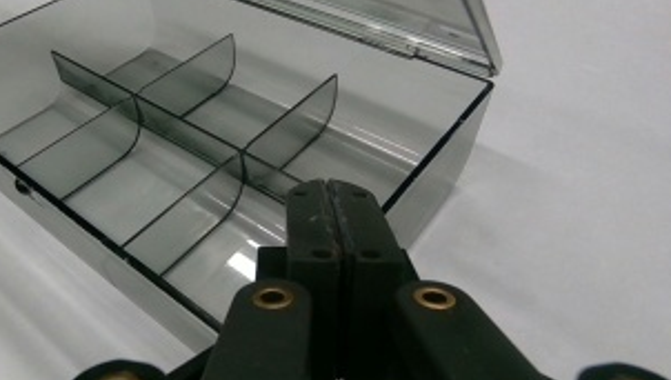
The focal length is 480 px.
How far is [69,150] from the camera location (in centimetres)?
17.5

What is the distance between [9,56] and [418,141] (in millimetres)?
184

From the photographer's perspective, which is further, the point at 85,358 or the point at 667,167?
the point at 667,167

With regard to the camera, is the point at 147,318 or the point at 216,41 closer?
the point at 147,318

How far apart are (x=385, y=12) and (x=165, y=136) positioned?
0.340 feet

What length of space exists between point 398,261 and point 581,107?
0.194m

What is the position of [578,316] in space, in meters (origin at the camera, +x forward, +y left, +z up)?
(0.160, -0.077, -0.040)

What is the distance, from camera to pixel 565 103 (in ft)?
0.778

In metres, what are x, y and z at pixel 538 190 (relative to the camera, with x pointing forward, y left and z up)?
(0.198, -0.079, 0.000)

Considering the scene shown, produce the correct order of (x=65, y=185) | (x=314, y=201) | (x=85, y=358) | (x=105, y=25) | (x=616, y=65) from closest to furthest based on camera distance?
(x=314, y=201) → (x=85, y=358) → (x=65, y=185) → (x=105, y=25) → (x=616, y=65)

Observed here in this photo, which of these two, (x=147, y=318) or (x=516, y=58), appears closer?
(x=147, y=318)

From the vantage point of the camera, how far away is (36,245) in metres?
0.167

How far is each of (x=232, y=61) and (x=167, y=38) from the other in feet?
0.172

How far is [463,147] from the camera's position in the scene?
0.174m

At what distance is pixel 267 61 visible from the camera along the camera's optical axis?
0.232 m

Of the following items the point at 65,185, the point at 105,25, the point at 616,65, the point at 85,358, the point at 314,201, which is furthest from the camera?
the point at 616,65

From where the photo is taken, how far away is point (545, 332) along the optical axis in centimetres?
15.5

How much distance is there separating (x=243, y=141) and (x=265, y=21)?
2.19 inches

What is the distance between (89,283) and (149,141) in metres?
0.074

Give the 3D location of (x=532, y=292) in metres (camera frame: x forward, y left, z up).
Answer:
(0.165, -0.064, -0.034)

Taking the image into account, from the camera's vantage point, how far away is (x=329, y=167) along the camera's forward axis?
0.202 m

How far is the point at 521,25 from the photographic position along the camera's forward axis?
287 mm

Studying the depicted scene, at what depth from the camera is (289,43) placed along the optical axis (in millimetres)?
218
